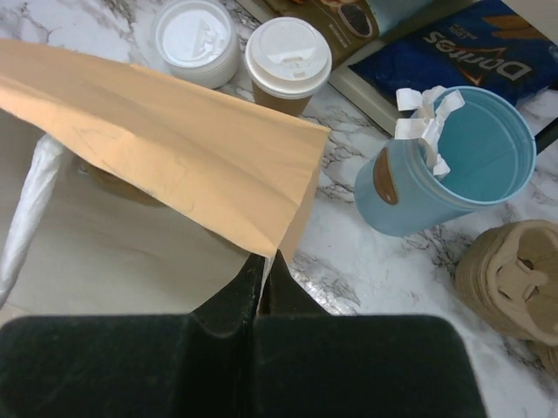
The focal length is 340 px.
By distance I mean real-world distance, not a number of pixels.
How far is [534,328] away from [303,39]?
357 millimetres

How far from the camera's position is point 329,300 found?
388 mm

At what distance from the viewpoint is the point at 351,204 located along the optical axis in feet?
1.370

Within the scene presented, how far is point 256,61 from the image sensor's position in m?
0.333

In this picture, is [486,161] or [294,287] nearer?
[294,287]

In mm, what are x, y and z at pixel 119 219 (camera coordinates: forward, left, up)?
(255, 121, -7)

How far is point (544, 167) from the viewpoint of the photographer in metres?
0.458

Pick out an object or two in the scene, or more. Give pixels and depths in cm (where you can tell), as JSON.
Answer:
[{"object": "white-lidded tub", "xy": [195, 39], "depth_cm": 39.4}, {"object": "takeout coffee", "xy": [288, 59], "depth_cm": 34.0}, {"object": "brown paper bag", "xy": [174, 139]}, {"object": "cardboard carrier", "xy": [514, 270], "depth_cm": 36.5}, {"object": "light-blue cup", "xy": [453, 161]}]

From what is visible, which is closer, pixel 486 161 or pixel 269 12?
pixel 486 161

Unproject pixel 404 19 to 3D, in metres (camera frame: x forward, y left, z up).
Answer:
(0.414, -0.151, 0.234)

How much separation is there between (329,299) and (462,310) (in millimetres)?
162

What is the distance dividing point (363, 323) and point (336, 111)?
1.439 feet

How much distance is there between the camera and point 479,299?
33.6 centimetres

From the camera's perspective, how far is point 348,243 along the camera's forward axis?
1.330 ft

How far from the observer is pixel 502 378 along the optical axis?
388 millimetres

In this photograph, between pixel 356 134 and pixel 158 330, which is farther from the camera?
pixel 356 134

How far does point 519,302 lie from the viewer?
0.359m

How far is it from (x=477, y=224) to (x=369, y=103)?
0.671 ft
